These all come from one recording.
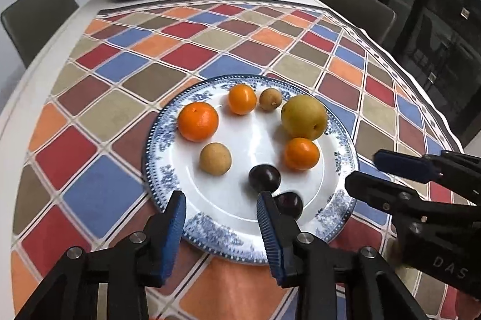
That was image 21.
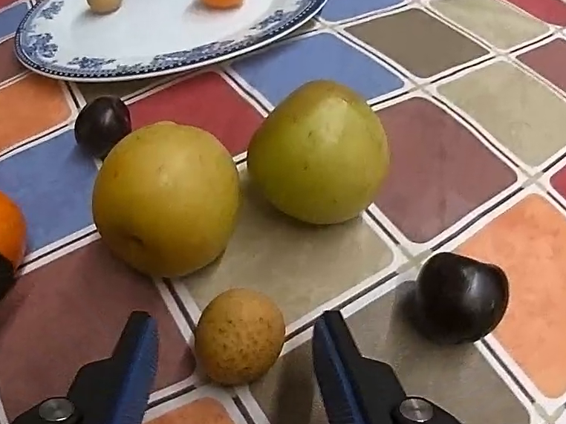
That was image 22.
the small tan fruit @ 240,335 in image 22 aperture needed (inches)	1.0
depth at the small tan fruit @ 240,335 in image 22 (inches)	4.7
